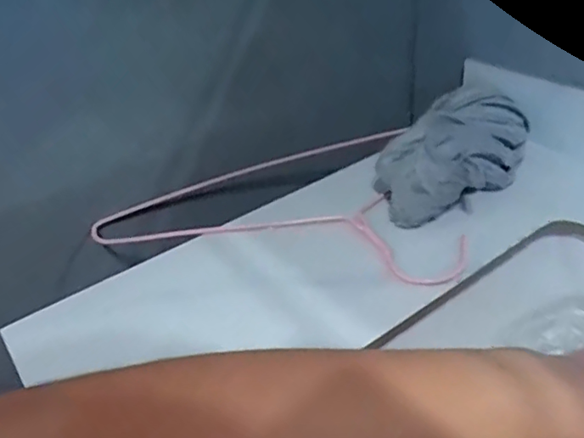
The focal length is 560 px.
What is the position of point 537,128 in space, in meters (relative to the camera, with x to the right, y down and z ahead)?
(0.229, -0.084, 0.522)

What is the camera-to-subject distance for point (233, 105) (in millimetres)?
549

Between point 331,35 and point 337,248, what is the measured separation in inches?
11.43

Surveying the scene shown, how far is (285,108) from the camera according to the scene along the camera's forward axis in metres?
0.631

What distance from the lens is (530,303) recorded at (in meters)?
0.447

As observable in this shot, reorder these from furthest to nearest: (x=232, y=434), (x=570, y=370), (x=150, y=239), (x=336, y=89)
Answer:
1. (x=336, y=89)
2. (x=150, y=239)
3. (x=570, y=370)
4. (x=232, y=434)

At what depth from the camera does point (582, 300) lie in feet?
1.498

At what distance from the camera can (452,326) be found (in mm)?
414

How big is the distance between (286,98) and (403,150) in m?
0.213

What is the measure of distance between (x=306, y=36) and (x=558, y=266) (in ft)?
1.092

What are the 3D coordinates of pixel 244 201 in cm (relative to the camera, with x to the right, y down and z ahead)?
(-4.9, -1.8, 57.0)

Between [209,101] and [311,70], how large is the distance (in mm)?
167

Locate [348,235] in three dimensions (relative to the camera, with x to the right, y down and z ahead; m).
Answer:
(0.045, 0.013, 0.445)

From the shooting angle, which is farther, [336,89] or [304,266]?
[336,89]

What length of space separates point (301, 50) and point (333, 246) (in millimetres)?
255

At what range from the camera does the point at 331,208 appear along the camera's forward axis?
491 mm

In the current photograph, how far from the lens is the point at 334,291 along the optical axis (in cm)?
42.0

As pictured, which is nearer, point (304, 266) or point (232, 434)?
point (232, 434)

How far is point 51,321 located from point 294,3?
36.1cm

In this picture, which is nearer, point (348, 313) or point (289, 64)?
point (348, 313)

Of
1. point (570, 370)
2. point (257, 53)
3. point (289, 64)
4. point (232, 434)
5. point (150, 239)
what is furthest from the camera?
point (289, 64)

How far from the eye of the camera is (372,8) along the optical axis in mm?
646

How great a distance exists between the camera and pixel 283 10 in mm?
535
